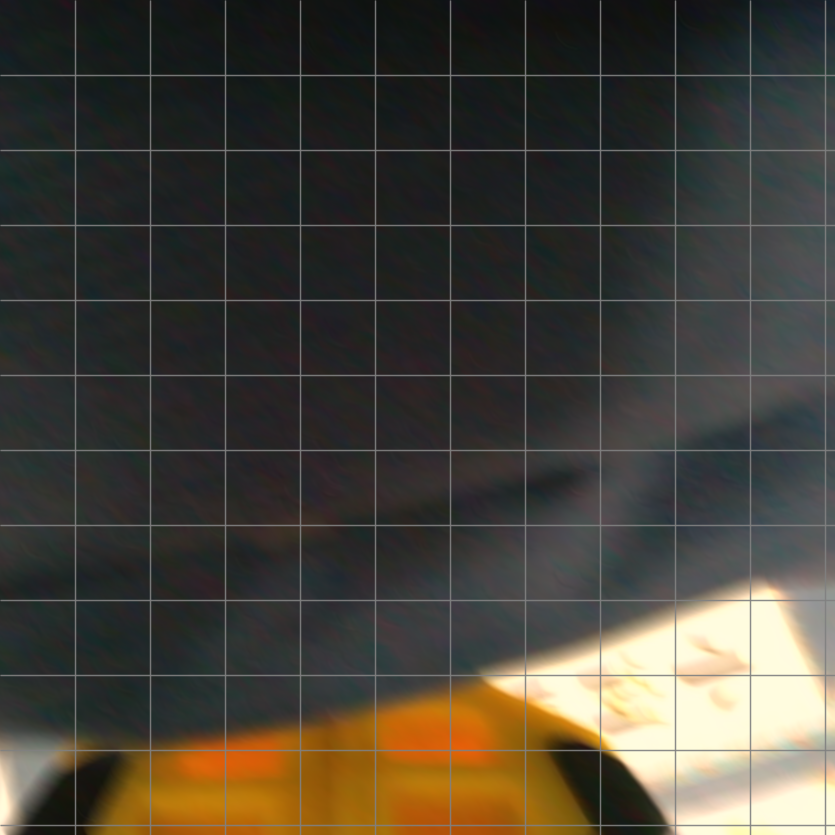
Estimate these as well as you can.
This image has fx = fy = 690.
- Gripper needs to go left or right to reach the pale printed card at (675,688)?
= right
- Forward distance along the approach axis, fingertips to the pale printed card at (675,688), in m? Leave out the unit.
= 0.035
